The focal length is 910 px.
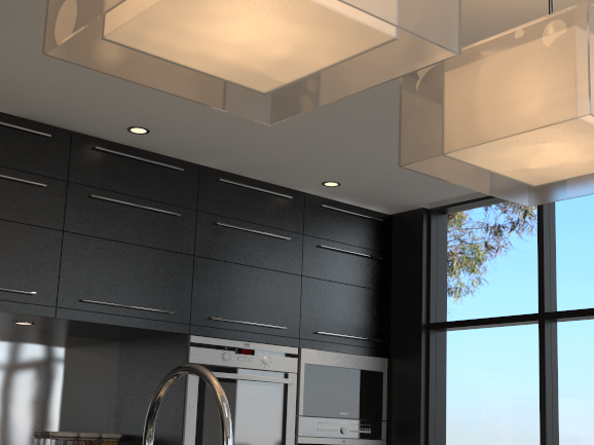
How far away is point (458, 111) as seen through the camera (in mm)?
2166

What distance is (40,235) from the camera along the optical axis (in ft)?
13.3

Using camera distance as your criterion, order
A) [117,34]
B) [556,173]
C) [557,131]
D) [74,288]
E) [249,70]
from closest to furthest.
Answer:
[117,34], [249,70], [557,131], [556,173], [74,288]

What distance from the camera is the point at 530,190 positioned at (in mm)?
2624

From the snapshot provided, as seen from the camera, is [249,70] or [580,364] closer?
[249,70]

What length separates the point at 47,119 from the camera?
4140mm

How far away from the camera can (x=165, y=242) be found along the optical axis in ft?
14.7

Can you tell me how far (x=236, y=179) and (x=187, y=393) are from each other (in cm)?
116

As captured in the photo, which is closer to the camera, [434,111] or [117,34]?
[117,34]

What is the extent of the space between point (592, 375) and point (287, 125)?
1.95 metres

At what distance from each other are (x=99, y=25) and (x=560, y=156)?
116cm

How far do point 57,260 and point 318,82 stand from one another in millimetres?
2491

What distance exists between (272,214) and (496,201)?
1.27 m

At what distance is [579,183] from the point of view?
250 centimetres

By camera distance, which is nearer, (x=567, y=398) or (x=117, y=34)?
(x=117, y=34)

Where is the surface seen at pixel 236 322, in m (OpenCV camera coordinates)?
(-0.31, 0.52, 4.66)

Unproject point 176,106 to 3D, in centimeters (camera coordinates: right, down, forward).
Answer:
(-52, -50, 391)

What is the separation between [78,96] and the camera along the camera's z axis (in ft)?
12.6

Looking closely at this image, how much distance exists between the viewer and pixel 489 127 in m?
2.08

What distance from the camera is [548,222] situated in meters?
4.81

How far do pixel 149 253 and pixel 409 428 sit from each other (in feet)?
6.13

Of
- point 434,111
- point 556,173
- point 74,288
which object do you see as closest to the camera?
point 434,111

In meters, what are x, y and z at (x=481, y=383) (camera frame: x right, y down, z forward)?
(1.02, 0.89, 4.96)
